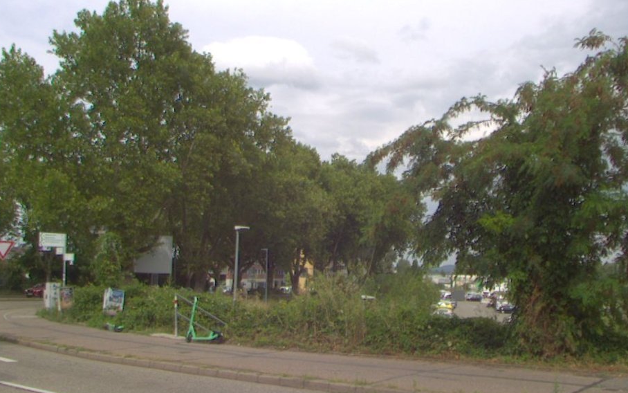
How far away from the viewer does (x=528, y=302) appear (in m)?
12.8

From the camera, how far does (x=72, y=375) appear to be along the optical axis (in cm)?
1129

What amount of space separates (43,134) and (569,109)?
40.7 meters

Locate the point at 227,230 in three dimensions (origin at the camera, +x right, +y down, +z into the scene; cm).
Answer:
(-739, 284, 5791)

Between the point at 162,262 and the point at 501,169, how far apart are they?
41656 mm

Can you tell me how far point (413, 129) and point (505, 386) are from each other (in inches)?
254

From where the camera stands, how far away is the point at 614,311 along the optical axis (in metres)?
12.5

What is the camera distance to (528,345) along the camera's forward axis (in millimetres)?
12485

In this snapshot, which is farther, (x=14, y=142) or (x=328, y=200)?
(x=328, y=200)

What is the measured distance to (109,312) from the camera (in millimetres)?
22746

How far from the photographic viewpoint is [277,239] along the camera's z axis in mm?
62184

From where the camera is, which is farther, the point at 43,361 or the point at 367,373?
the point at 43,361

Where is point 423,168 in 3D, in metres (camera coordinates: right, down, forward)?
(1.96, -0.47, 12.24)

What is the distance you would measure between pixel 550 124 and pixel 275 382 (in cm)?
569

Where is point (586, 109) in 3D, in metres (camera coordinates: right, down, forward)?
(4.10, -1.23, 10.44)

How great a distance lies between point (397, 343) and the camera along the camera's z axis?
47.3ft

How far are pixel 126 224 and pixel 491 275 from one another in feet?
126

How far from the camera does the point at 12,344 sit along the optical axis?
17.3 meters

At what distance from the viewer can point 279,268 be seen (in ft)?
253

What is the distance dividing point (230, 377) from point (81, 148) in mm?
34692

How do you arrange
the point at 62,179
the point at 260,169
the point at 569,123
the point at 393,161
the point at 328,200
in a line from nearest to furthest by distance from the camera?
the point at 569,123
the point at 393,161
the point at 62,179
the point at 260,169
the point at 328,200

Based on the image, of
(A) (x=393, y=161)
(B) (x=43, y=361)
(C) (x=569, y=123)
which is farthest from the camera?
(A) (x=393, y=161)

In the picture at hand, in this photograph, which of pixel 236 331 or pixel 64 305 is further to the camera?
pixel 64 305
